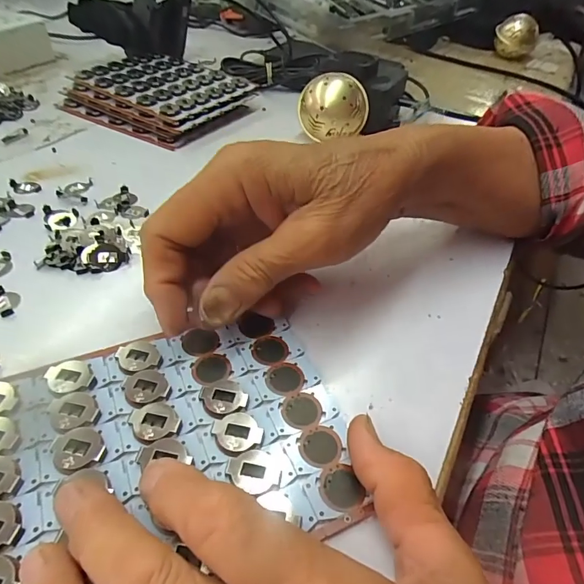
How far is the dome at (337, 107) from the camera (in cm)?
36.2
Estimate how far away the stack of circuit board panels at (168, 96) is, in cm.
40.9
